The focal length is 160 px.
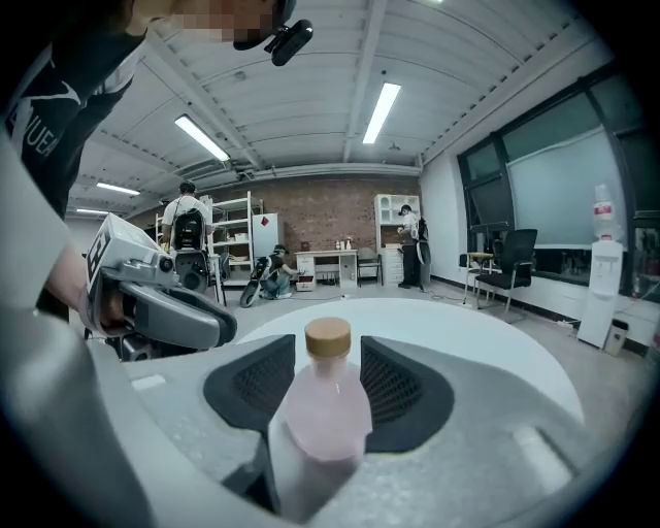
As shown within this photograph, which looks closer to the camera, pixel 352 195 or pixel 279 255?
pixel 279 255

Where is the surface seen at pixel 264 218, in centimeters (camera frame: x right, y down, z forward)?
(-119.4, -75.7, 276.4)

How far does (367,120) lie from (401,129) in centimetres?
66.0

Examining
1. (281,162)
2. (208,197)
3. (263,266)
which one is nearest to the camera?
(263,266)

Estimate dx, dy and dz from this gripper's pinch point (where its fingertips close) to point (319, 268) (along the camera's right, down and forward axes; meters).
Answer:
(-0.183, 0.165, 3.183)

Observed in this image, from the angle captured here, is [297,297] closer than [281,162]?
Yes

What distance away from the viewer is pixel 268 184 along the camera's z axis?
326.4 centimetres

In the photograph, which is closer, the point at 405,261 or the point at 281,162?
the point at 405,261

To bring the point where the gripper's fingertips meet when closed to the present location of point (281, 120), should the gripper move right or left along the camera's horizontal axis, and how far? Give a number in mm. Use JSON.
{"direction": "left", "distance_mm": 711}

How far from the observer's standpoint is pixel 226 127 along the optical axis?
1.605 m

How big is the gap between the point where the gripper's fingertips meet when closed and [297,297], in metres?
2.505

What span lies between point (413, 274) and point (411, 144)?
2.604 meters

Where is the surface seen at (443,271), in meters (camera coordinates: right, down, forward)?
(2.326, 0.269, 2.705)

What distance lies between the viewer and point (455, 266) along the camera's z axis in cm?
239.5

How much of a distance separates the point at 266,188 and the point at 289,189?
0.544m

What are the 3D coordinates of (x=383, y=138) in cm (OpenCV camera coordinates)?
(103.2, -224.7, 241.4)

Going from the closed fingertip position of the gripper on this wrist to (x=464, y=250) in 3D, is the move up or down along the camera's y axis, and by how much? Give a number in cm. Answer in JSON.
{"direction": "up", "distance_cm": 20.3}

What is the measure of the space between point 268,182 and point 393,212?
9.450 ft

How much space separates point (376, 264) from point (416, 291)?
893 mm

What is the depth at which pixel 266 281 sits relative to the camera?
2301mm

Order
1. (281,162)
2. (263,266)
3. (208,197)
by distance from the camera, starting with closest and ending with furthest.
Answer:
(263,266)
(208,197)
(281,162)

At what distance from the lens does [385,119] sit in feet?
5.131

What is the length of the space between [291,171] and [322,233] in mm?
1476

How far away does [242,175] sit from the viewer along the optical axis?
3007 millimetres

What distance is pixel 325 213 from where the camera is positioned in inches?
131.37

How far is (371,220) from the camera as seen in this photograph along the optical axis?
3346mm

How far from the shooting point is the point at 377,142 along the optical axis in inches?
100.38
